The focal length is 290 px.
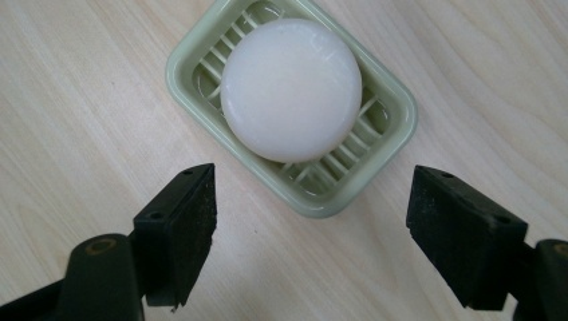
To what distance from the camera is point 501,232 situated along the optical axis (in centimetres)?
6.4

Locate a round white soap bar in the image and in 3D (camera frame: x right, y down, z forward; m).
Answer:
(291, 86), at (0.003, -0.032, 0.127)

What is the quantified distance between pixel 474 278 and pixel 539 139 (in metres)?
0.155

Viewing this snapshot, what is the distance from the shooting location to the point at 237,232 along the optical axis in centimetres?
18.6

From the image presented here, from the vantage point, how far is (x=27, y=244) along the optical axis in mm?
194

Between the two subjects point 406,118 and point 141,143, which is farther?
point 141,143

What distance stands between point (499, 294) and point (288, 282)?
0.443ft

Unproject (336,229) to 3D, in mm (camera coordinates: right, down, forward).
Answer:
(34, 44, 183)

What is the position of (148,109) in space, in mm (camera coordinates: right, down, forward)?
(-87, -33, 185)

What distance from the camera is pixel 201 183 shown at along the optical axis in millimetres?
87

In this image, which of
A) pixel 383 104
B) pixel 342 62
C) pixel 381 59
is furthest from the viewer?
pixel 381 59

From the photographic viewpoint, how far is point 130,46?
0.185m

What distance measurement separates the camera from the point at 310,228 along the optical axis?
0.184 metres

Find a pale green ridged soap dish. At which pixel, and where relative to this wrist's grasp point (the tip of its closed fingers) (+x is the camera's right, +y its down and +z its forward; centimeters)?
[389,131], offset (4.6, -2.1, 3.8)

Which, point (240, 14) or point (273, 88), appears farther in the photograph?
point (240, 14)

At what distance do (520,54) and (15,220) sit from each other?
336 mm

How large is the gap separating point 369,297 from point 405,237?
0.045 m

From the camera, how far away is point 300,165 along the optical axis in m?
0.167

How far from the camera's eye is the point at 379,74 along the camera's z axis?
145 millimetres
